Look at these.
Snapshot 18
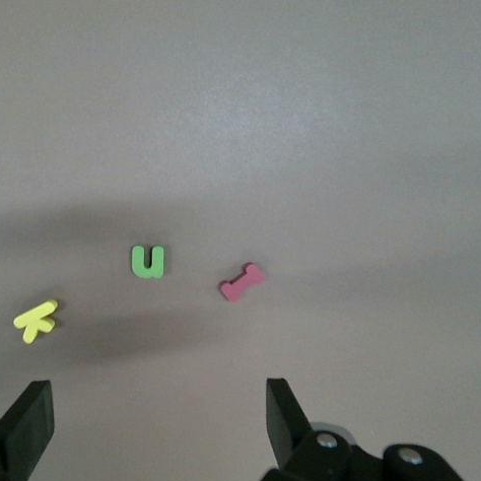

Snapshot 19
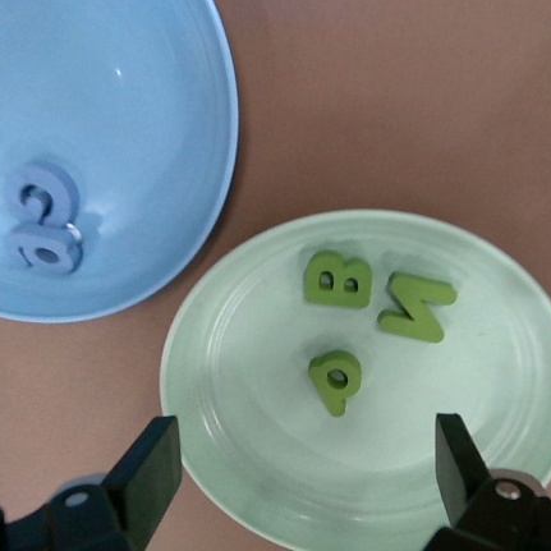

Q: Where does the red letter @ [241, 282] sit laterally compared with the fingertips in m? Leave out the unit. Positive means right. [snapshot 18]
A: +0.053
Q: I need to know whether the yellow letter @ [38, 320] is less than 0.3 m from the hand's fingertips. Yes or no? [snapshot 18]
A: Yes.
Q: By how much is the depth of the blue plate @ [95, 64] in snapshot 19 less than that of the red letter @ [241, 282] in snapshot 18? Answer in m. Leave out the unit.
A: 0.081
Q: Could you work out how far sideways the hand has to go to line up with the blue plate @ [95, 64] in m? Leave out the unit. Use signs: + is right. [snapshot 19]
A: -0.095
